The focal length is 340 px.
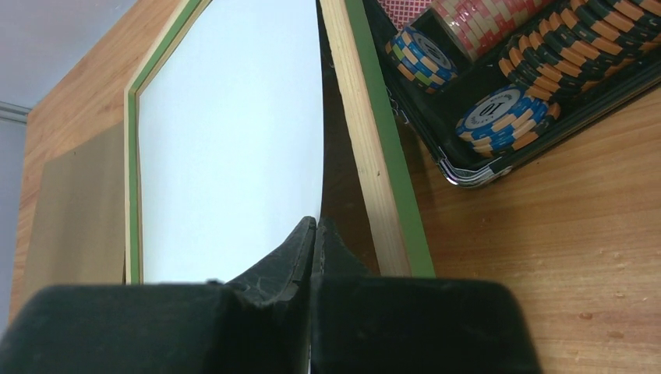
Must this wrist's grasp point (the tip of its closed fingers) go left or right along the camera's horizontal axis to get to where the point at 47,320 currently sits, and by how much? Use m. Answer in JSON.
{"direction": "left", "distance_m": 0.021}

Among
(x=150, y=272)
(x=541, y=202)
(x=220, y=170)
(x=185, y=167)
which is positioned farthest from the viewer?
(x=150, y=272)

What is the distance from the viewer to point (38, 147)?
0.64 m

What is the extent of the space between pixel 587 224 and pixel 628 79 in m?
0.07

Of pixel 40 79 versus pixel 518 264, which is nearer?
pixel 518 264

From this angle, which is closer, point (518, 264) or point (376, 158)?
point (376, 158)

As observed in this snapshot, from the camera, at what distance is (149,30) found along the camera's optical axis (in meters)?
0.44

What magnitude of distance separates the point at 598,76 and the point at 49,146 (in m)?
0.77

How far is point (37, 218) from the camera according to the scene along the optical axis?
0.55m

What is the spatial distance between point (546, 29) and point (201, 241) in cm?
26.1

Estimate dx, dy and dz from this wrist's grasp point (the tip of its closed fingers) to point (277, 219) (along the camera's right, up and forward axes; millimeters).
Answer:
(-24, -3, 57)

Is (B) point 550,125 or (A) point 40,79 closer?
(B) point 550,125

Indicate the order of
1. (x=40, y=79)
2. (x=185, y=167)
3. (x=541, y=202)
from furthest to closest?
(x=40, y=79) > (x=185, y=167) > (x=541, y=202)

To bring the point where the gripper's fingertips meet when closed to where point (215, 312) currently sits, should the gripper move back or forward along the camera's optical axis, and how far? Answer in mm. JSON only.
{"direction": "back", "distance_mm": 116}

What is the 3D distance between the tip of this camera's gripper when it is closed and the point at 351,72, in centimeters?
7.4

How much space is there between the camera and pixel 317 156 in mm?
184

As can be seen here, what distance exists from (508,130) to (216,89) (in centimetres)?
22.1

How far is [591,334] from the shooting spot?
14.9 cm

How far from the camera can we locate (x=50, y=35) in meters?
0.54

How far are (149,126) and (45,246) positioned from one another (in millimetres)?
312

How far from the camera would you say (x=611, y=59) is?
13.2 cm

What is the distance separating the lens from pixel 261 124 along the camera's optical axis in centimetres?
22.6

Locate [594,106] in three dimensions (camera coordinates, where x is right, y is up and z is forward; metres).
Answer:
(0.107, 0.032, 0.132)

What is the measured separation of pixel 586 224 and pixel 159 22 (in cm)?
48.7

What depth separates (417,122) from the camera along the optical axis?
170 millimetres

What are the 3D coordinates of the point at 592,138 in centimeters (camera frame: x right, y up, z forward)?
(12.8, 2.3, 15.9)

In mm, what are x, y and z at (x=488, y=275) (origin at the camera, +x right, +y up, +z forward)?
(86, -48, 176)
